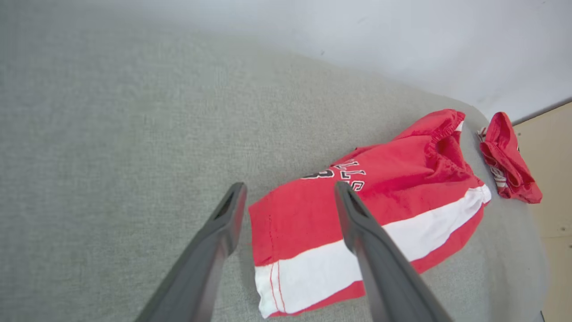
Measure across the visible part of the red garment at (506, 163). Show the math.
Actual size ≈ 16.5 cm
Edge pixels: (489, 124), (523, 200)
Apparent size = √((523 - 489)² + (200 - 124)²) = 83 px
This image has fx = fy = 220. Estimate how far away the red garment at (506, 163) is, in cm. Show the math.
Depth = focal length × actual size / apparent size = 220 × 16.5 / 83 = 43.7 cm
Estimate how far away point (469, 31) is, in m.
0.50
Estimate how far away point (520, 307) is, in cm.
30.3
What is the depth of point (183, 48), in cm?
22.9
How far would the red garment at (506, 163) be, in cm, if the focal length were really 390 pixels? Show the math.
Depth = focal length × actual size / apparent size = 390 × 16.5 / 83 = 77.5 cm
